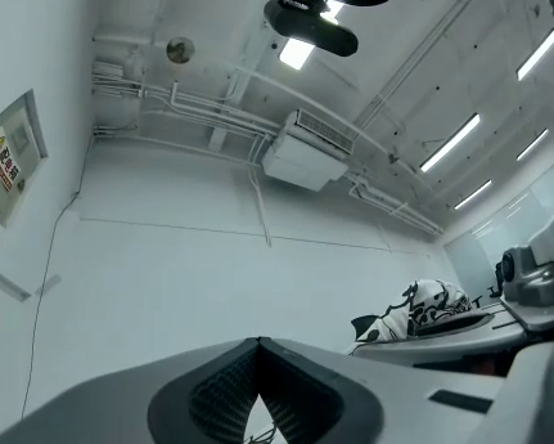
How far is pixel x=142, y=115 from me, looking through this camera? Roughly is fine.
I'd estimate 147 cm.
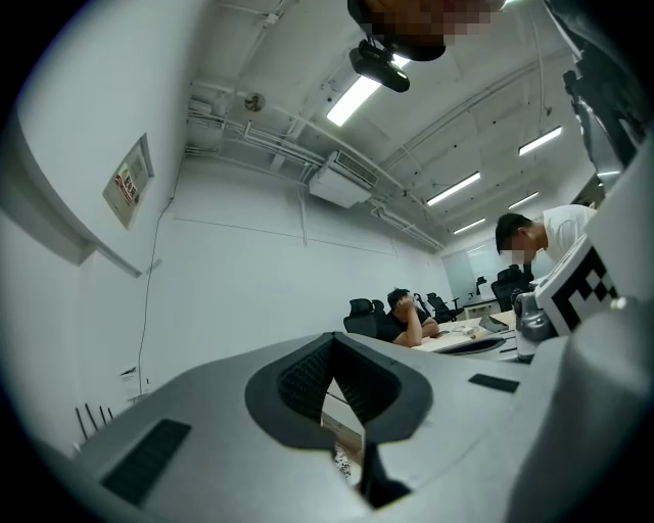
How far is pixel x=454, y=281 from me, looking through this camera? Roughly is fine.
I'd estimate 492 cm.
